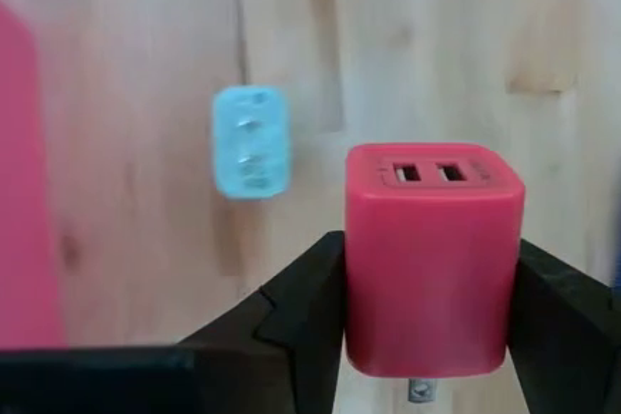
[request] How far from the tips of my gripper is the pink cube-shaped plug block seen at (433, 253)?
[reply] 2.8 cm
